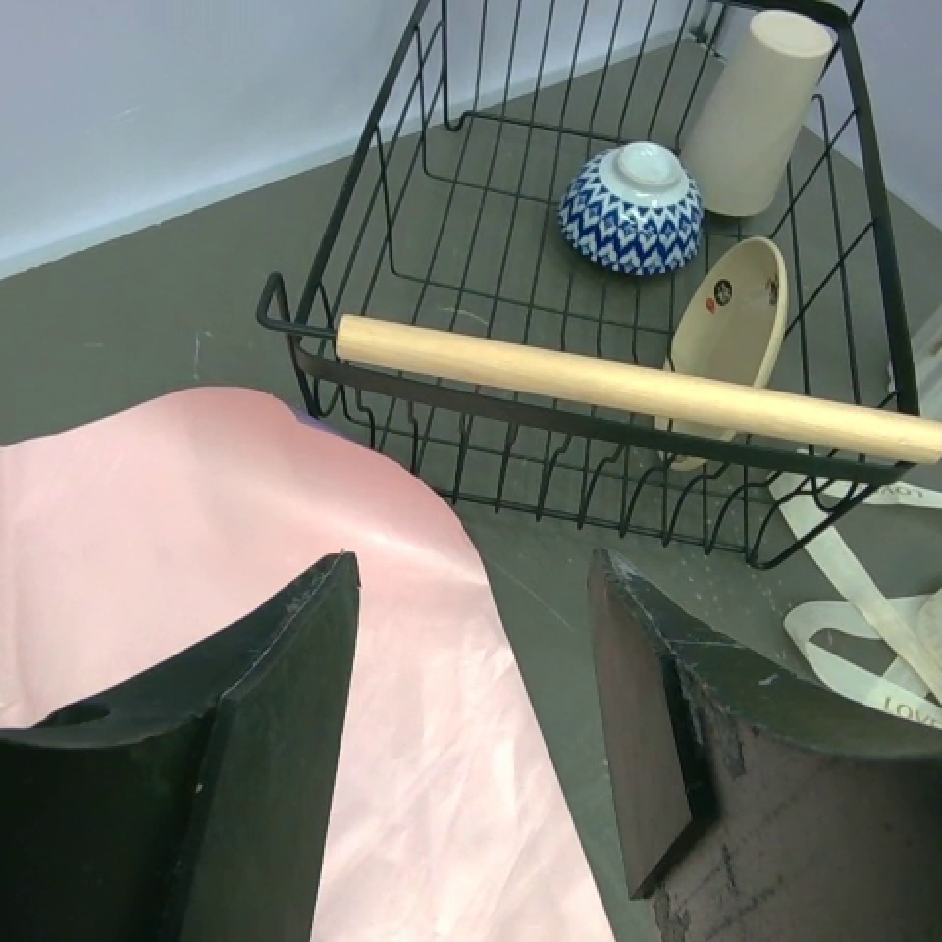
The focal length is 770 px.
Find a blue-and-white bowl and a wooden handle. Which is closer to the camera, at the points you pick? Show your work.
Blue-and-white bowl: at (632, 210), depth ≈ 56.4 cm
Wooden handle: at (805, 420), depth ≈ 30.3 cm
Compare the depths: 30.3 < 56.4
Closer to the camera: wooden handle
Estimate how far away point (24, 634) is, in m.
0.428
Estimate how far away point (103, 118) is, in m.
0.546
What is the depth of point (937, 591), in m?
0.495
